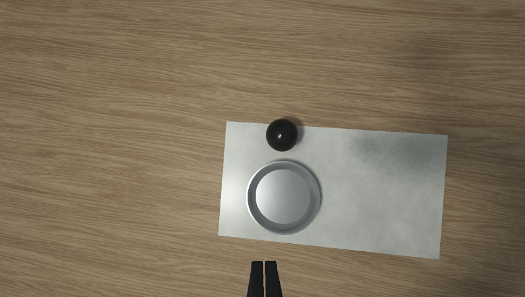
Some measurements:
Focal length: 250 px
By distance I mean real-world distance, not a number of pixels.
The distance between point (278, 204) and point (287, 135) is 0.134 m.
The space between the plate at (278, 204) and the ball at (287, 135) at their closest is 0.018 m.
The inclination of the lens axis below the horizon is 84 degrees.
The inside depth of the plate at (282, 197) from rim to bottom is 0.013 m.
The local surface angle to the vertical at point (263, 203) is 90 degrees.
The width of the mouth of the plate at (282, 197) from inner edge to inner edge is 0.125 m.
